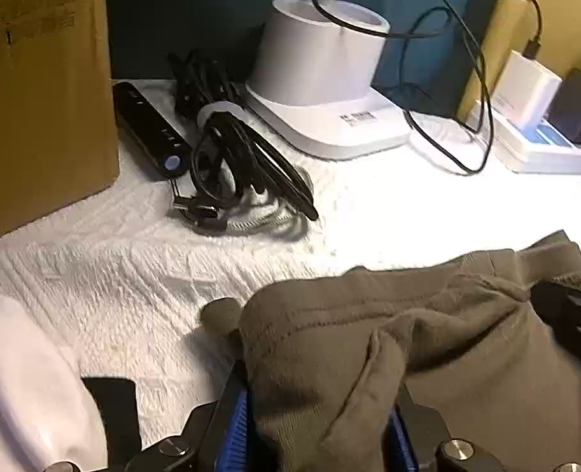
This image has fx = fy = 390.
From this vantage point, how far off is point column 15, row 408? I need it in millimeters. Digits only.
69
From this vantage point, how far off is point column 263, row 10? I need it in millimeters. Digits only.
228
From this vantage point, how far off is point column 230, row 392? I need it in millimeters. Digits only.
98
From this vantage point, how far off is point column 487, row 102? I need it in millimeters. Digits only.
281
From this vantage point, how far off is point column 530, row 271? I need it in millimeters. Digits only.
168
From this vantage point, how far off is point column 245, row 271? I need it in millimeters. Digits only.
152
